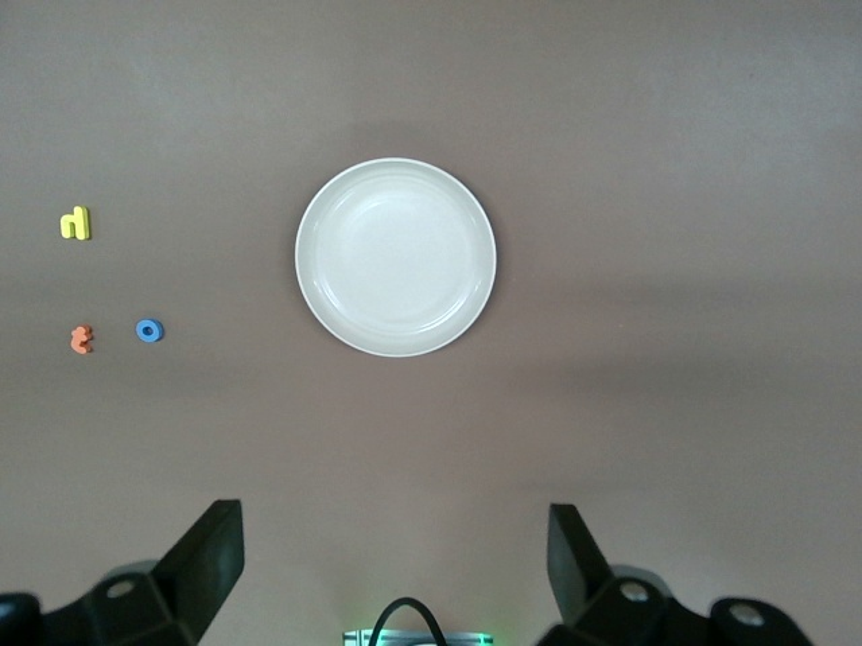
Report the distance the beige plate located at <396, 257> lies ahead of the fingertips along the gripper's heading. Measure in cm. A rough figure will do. 39
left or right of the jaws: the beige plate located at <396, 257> left
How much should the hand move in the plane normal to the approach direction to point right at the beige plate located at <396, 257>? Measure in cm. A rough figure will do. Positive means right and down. (-2, -9)
